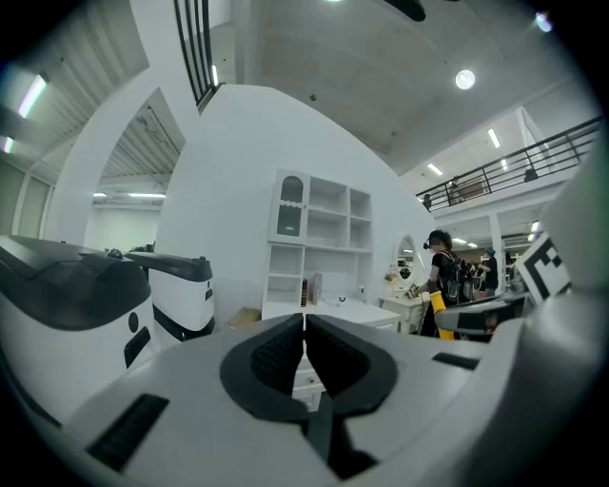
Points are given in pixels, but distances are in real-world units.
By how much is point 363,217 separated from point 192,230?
5.728 feet

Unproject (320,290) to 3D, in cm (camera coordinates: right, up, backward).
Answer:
(15.8, -44.4, -129.8)

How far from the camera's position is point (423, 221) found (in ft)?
6.694

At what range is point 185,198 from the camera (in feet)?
3.862

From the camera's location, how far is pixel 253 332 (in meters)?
0.075

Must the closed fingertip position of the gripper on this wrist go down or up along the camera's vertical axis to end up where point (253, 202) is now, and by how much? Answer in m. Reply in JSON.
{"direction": "up", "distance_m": 0.458}

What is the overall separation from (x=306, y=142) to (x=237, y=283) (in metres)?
1.805

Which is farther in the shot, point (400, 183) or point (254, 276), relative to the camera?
point (400, 183)

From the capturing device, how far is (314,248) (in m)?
1.358

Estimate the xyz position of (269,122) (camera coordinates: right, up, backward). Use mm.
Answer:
(-428, 1550, -1496)

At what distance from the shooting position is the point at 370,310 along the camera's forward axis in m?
1.079

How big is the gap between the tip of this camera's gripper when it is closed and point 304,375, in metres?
0.678

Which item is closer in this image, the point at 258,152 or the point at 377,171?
the point at 258,152

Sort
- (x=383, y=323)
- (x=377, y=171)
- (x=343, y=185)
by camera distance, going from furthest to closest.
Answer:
(x=377, y=171) → (x=343, y=185) → (x=383, y=323)

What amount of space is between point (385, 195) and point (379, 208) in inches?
11.23

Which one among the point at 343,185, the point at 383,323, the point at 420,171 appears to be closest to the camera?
the point at 383,323

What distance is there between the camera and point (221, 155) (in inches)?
51.52

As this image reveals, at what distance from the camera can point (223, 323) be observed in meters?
1.146

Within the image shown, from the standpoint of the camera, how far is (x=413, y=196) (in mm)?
2038

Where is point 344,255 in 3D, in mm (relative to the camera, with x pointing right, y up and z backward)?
(455, -135, -1532)

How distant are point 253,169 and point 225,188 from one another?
35.1 centimetres

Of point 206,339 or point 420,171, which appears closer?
point 206,339

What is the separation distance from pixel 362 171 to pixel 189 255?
2.242 meters

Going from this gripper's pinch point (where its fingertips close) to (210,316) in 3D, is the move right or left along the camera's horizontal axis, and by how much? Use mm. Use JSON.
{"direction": "left", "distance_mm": 659}

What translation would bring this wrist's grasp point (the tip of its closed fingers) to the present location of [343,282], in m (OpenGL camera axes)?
(0.432, -0.369, -1.384)

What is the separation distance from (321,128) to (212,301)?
7.722 feet

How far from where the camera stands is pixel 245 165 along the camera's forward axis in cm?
136.3
